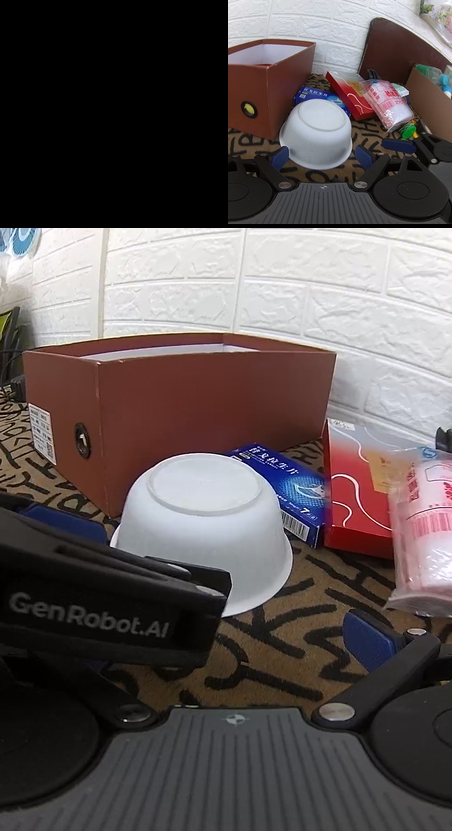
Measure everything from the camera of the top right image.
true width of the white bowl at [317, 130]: 10.3 cm
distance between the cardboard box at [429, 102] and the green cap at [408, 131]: 16.7 cm
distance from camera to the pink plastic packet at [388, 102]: 21.7 cm
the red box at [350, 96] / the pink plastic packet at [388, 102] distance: 7.5 cm
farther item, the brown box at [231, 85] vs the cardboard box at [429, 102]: the cardboard box
